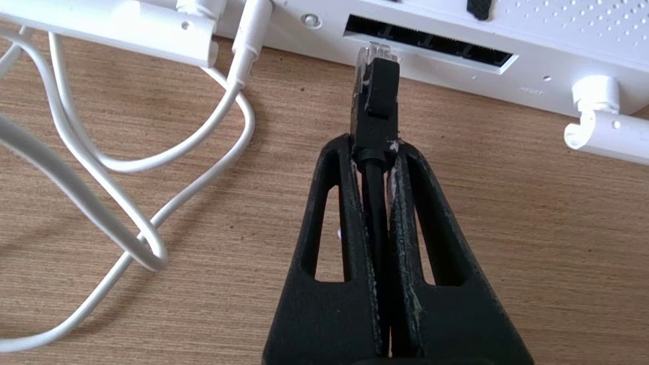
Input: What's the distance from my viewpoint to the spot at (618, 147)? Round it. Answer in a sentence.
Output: It's about 13 centimeters away.
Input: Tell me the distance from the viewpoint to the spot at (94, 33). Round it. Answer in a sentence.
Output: It's roughly 11 centimeters from the lens.
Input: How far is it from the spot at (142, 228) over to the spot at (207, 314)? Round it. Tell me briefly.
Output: approx 3 centimeters
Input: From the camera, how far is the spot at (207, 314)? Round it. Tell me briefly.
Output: Maybe 12 centimeters.
